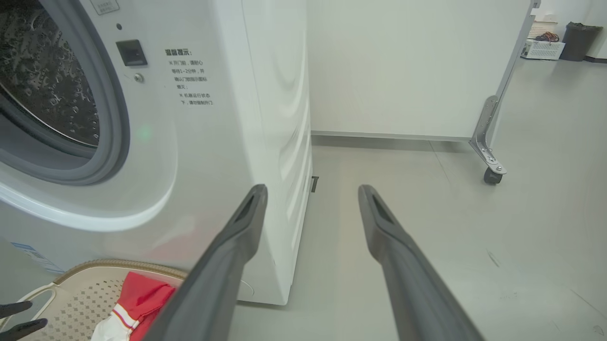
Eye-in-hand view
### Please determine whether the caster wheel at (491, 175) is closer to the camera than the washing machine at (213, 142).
No

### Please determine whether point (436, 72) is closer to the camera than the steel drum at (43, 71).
No

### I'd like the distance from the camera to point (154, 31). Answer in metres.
0.170 metres

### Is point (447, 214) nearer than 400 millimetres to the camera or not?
No

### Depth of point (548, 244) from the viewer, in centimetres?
54.2 centimetres

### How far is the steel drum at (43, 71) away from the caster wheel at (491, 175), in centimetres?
115.8 centimetres

